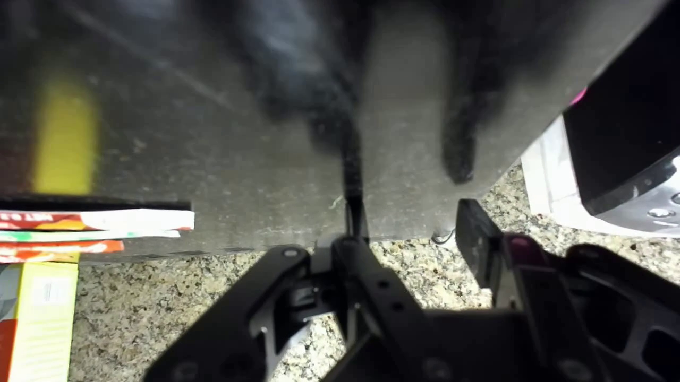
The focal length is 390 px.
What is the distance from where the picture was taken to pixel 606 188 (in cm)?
21.7

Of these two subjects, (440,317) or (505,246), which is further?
(505,246)

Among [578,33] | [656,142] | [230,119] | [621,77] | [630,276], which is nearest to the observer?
[578,33]

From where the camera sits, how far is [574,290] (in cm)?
11.5

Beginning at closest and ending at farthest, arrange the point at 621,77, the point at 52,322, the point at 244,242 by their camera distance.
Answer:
the point at 621,77 → the point at 244,242 → the point at 52,322

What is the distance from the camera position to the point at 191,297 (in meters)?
0.442

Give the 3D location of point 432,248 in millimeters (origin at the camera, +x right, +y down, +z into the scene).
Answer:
(96, 60, 415)

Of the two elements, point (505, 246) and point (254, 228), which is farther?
point (254, 228)

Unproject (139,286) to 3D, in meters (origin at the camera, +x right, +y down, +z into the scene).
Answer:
(-0.235, 0.110, 0.452)

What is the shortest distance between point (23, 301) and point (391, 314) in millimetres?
334

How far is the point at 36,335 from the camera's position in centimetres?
30.4

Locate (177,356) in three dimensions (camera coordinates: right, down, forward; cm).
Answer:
(-3.4, 3.4, 8.1)

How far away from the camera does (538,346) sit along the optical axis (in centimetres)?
7.8

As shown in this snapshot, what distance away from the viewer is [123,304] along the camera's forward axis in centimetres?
45.0

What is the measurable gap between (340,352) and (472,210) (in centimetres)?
29.5

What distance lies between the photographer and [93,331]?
447 mm

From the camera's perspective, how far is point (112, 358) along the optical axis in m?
0.437

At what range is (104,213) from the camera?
0.152 meters

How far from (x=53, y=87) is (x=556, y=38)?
0.085 metres

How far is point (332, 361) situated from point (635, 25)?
0.400m

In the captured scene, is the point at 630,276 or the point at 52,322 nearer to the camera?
the point at 630,276

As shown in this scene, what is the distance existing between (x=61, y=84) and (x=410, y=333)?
0.260 feet

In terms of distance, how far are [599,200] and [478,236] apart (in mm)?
117
